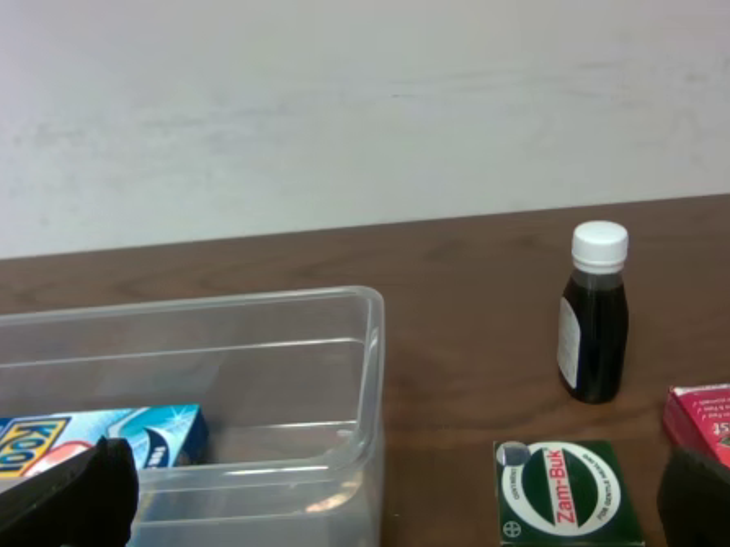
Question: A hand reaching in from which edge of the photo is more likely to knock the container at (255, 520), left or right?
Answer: left

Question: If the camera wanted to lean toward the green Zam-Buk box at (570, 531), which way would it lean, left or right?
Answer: right

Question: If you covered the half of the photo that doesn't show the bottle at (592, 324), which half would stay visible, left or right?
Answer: right

